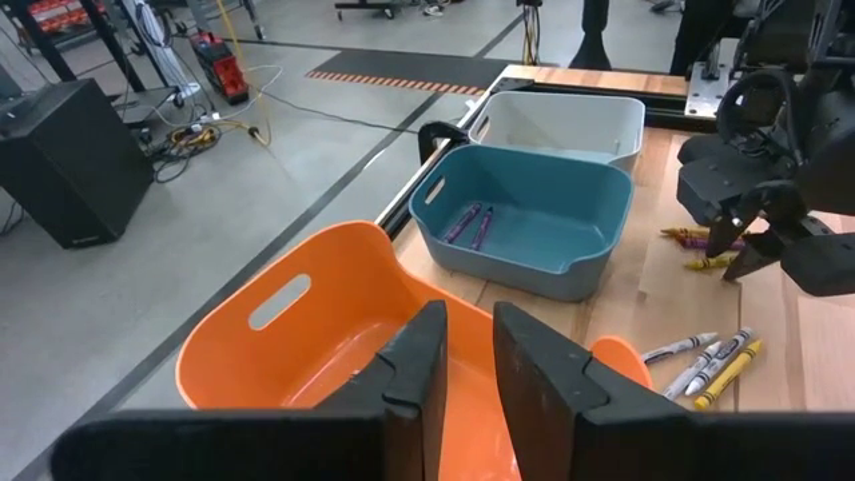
(1) If this photo were rotated 360 degrees, which side would the orange bin near <277, 366> be on, right or left?
[A] left [B] right
Solution: [A]
(2) Which side of the teal bin near <559, 198> would you tap to send it toward the middle of the picture, right or left?
[A] left [B] right
Solution: [B]
